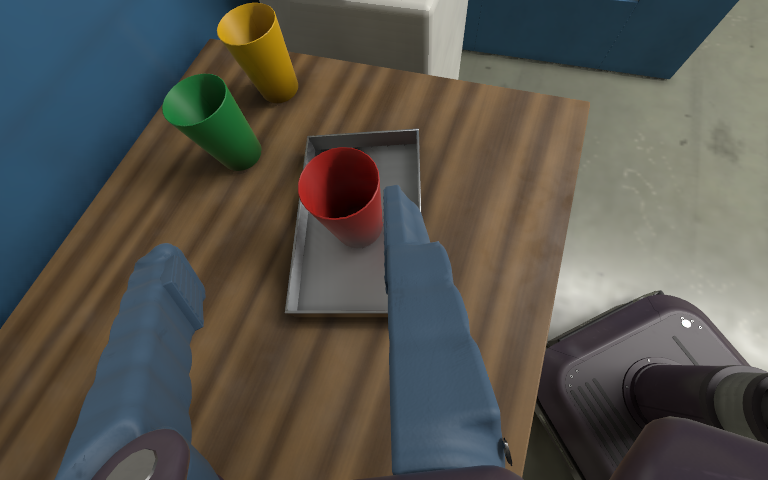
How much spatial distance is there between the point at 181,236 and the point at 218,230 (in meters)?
0.05

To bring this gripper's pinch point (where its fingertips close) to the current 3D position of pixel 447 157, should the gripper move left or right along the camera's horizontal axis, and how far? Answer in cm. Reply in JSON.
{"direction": "right", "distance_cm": 7.7}

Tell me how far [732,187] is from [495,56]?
3.499ft

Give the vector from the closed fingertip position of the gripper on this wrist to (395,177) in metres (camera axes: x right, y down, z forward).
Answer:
(0.012, -0.061, 0.195)

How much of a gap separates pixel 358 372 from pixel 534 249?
227 millimetres

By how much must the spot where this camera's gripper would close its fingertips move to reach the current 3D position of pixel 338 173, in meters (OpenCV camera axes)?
(-0.049, -0.052, 0.127)

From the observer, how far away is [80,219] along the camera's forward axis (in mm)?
427

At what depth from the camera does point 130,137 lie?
1.571 ft

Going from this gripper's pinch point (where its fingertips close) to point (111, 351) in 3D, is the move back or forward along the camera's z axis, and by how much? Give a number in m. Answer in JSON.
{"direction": "back", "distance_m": 0.087}

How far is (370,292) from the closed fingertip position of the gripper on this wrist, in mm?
165

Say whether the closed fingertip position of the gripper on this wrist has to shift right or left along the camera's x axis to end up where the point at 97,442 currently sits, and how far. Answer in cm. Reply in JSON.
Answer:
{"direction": "left", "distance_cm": 7.4}

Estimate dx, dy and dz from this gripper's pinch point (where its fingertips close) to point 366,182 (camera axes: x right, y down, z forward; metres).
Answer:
(-0.021, -0.044, 0.134)

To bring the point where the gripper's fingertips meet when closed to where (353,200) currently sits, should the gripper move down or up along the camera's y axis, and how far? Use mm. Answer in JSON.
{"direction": "up", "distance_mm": 30}

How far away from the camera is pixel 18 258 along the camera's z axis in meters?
0.40

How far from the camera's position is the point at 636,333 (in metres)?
0.83

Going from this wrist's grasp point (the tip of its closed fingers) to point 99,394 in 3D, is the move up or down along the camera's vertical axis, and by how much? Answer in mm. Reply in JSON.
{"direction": "down", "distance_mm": 60}

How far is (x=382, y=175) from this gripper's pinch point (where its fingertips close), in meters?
0.21

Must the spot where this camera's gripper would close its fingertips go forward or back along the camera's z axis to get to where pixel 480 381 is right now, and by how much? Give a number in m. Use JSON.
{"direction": "back", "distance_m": 0.126}

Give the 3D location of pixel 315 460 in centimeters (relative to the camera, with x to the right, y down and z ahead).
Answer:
(-6.4, 20.6, 29.4)

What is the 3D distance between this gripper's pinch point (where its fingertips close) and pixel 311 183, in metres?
0.14
